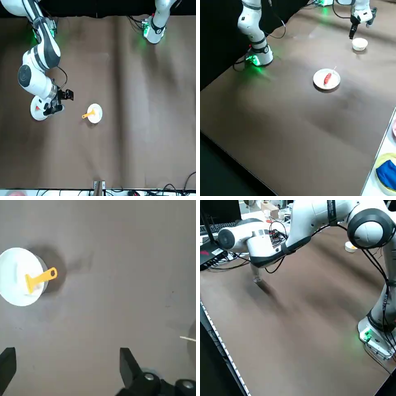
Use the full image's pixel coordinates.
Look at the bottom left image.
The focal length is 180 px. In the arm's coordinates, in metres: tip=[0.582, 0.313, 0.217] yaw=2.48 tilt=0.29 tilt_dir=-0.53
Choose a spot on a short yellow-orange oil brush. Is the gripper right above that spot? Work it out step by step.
Short yellow-orange oil brush: pixel (39, 279)
Where the gripper would land: (104, 299)
Offset right in the picture ≈ -0.119 m
Offset up in the picture ≈ 0.043 m
Picture right, in the arm's axes = (cos(yaw), sin(yaw)) = (cos(2.48), sin(2.48)) = (-0.789, 0.614)
Picture up, in the arm's axes = (-sin(yaw), cos(yaw)) = (-0.614, -0.789)
Move = offset right × picture right + offset up × picture up = -0.119 × (-0.789, 0.614) + 0.043 × (-0.614, -0.789) = (0.067, -0.107) m
Target = tip + move = (0.582, 0.313) + (0.067, -0.107) = (0.649, 0.206) m
Length of the move = √(0.067² + (-0.107)²) = 0.126 m
Lined up (within 0.02 m)? 0.126 ≥ 0.02, so no
